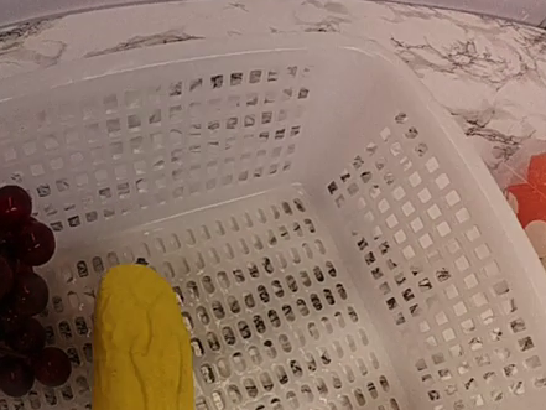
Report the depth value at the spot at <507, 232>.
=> Close to 0.180 m.
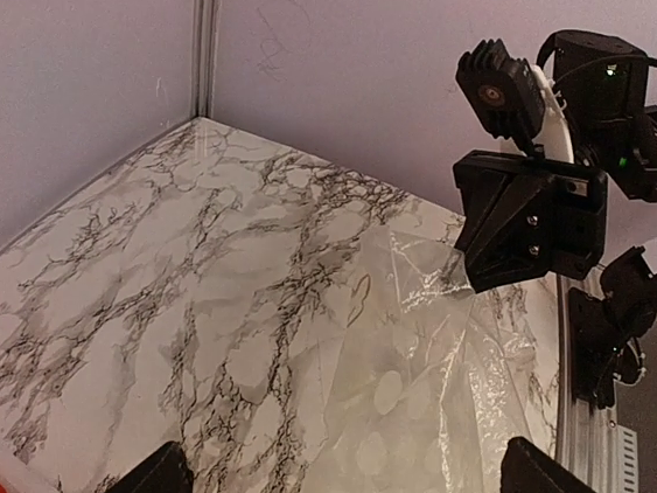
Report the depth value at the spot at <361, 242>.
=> Close to 0.526 m.
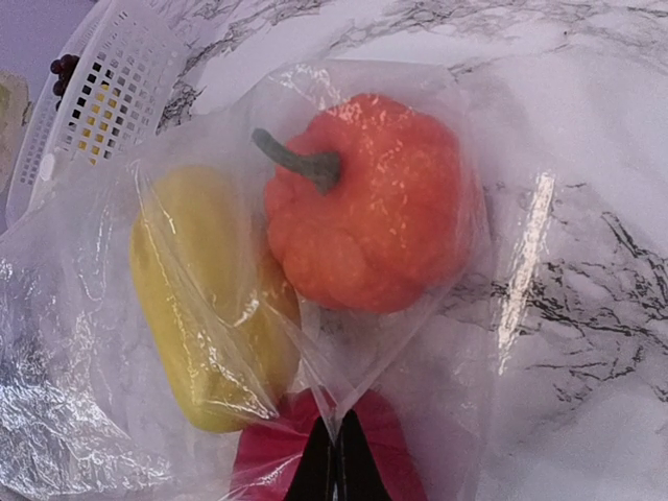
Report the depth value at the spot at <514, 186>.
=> Close to 0.128 m.
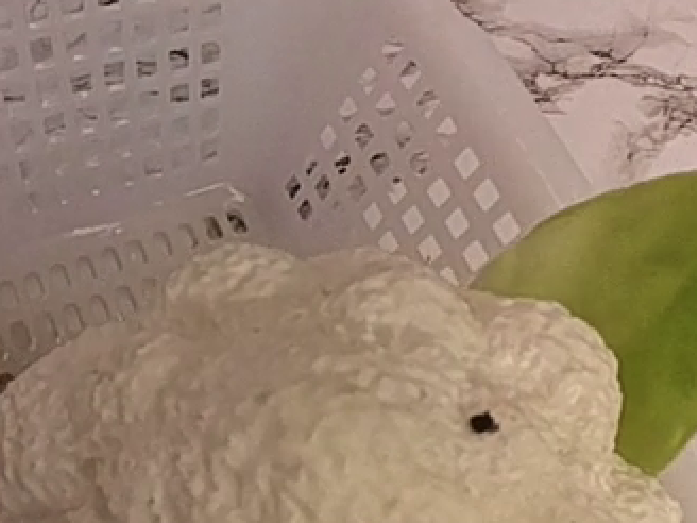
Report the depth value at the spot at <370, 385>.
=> Close to 0.077 m.
